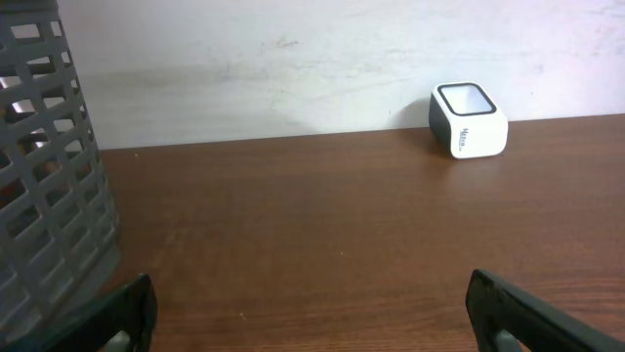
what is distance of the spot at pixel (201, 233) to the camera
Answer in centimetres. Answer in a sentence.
From the viewpoint of this photo, the spot at pixel (201, 233) is 39 centimetres away.
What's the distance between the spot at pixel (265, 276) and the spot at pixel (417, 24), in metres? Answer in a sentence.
Taking depth into account, the spot at pixel (265, 276) and the spot at pixel (417, 24) are 0.47 metres apart.
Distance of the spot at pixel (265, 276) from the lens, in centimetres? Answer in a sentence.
The spot at pixel (265, 276) appears at a camera distance of 32 centimetres.
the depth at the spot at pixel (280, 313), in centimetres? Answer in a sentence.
Measured from the camera, the spot at pixel (280, 313) is 28 centimetres away.
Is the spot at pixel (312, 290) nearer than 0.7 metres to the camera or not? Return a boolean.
true
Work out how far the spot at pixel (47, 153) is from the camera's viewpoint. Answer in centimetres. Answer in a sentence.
The distance from the camera to the spot at pixel (47, 153) is 25 centimetres.
